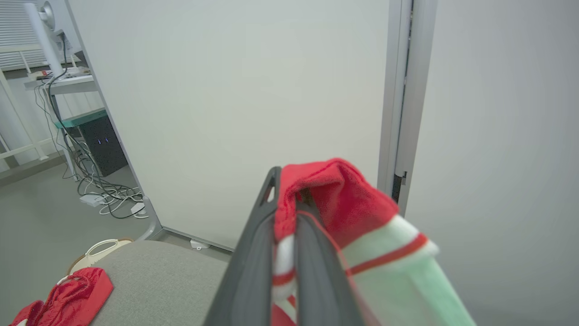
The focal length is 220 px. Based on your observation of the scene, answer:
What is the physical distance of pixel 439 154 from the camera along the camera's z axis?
1.444ft

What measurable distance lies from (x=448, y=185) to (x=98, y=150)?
7.666 ft

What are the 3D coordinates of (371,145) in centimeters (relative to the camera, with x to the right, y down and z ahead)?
(18.4, -3.3, 49.0)

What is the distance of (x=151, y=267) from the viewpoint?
49.7 cm

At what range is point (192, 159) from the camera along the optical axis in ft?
2.51

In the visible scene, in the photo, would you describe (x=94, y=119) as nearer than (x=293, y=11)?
No

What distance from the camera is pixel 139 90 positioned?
2.434 feet

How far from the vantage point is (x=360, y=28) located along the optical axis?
41.6 centimetres

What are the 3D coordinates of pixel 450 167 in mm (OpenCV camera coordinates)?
(328, 15, 440)

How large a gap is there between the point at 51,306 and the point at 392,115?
749mm

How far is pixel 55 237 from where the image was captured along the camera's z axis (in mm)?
1180

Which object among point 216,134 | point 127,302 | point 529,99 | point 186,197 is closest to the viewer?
point 529,99

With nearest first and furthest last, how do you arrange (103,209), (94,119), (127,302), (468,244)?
(127,302) < (468,244) < (103,209) < (94,119)

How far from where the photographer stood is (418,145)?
449 millimetres

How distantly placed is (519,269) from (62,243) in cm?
185.3

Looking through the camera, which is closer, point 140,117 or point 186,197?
point 140,117

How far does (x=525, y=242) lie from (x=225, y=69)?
2.553 ft

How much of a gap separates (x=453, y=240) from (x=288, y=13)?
2.029 feet

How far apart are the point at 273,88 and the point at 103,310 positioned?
1.881 ft

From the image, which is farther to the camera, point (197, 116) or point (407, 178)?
point (197, 116)

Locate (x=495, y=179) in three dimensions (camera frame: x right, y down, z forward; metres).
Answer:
(0.401, 0.038, 0.412)

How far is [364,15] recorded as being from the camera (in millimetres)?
405

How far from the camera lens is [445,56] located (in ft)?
1.24
